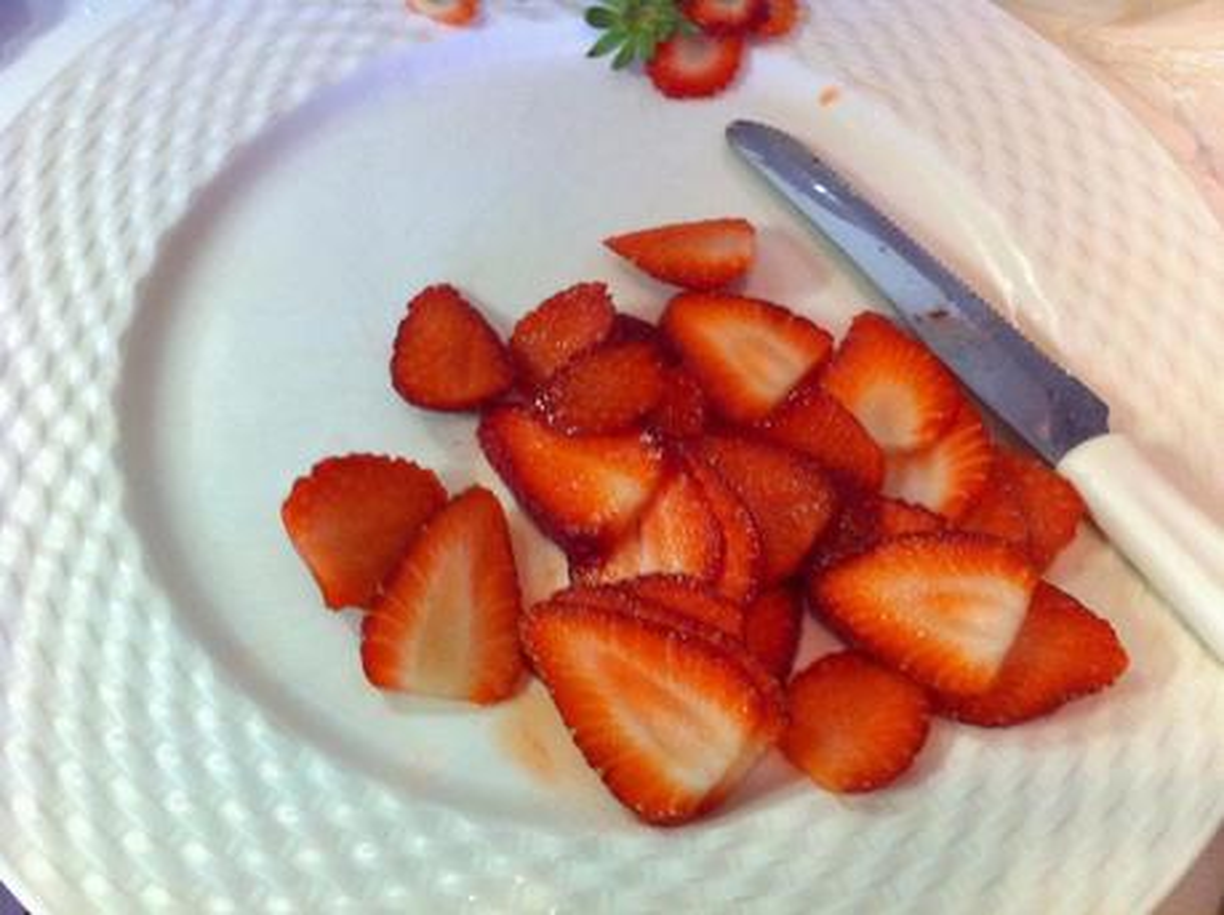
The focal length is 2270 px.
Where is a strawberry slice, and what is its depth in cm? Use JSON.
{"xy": [654, 702], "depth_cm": 32.5}
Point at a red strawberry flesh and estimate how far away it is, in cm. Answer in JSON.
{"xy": [452, 609], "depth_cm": 34.0}
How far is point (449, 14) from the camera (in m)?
0.418
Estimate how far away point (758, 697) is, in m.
0.321
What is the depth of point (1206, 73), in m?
0.440
